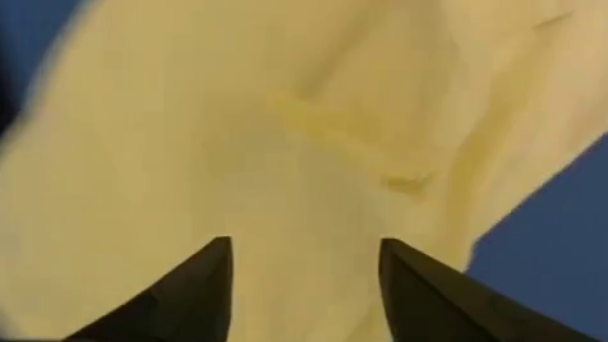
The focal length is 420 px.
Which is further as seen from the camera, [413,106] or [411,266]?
[413,106]

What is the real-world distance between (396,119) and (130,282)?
14.8 centimetres

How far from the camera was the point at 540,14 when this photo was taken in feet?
0.555

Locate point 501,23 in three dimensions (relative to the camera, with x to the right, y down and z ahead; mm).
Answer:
(77, -58, 171)

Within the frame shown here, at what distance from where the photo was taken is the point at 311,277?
191mm

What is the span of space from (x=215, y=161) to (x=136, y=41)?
0.210 feet

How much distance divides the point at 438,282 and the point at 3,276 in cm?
22.7

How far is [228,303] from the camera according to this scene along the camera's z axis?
0.086m

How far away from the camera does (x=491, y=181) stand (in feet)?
0.594

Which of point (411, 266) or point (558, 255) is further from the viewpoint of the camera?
point (558, 255)

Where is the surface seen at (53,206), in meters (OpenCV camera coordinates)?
(-0.125, 0.018, 0.195)

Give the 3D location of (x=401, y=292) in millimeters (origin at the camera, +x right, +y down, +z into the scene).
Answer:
(21, 26, 91)

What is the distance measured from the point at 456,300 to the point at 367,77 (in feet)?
0.402

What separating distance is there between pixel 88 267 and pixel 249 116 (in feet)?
0.370

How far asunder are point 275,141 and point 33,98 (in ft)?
0.386

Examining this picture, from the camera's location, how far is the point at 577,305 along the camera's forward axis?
0.188 m

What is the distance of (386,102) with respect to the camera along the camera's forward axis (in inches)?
7.03

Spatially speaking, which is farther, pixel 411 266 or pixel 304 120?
pixel 304 120

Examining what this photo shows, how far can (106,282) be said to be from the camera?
0.199 metres

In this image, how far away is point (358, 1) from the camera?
0.566 ft

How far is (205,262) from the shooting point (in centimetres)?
8.4
